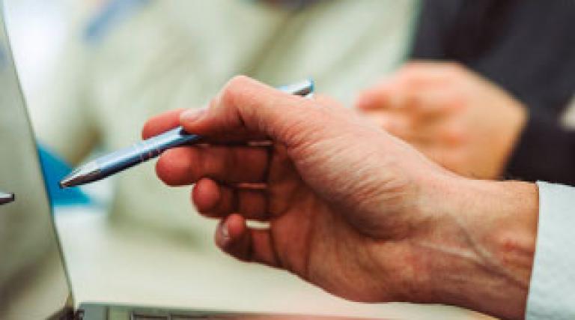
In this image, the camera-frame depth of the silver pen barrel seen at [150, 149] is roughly 0.541 meters.
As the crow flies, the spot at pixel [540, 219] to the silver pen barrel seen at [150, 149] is 0.195 meters.
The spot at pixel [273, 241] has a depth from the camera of 0.616 meters.
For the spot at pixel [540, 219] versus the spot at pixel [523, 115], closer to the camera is the spot at pixel [540, 219].
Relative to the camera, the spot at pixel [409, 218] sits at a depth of 0.565 meters.
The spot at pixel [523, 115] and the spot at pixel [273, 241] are 0.276 meters apart.
